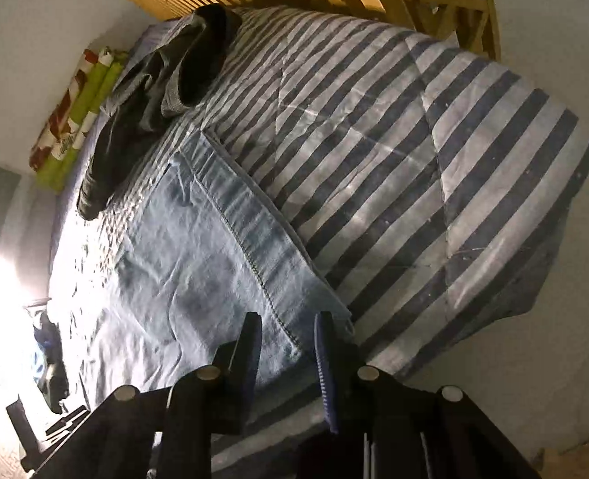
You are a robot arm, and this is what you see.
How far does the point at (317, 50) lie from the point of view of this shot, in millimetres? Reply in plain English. From the viewpoint of this photo, the point at (317, 50) is 188 millimetres away.
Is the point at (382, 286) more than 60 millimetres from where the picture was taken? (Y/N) Y
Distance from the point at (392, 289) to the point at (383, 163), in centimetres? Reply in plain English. A straight line from the point at (383, 163) to the point at (392, 289) would be 6.4 centimetres long.
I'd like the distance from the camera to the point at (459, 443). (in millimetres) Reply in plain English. The point at (459, 443) is at a depth of 45 millimetres.
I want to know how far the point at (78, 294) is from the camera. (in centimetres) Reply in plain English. In this image, the depth of the point at (78, 294) is roughly 45.7 centimetres.
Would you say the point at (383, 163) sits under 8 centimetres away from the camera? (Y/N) N
